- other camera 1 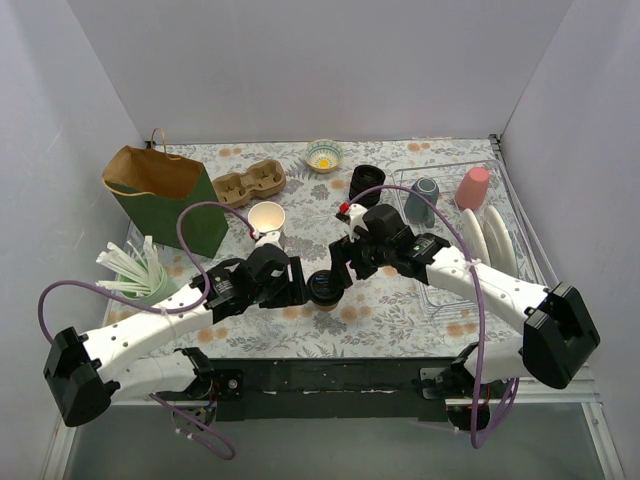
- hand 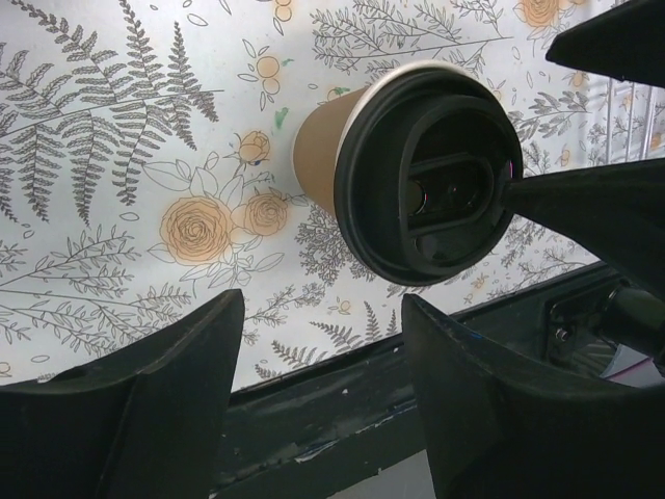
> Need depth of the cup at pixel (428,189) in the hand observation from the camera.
15.8 centimetres
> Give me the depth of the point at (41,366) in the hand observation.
21.7 centimetres
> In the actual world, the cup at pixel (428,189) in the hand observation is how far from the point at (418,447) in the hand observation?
29.9 centimetres
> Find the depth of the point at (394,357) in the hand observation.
32.9 centimetres
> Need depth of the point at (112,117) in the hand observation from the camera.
19.9 centimetres
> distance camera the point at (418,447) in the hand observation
37.2 centimetres
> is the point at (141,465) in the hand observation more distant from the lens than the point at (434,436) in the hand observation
No
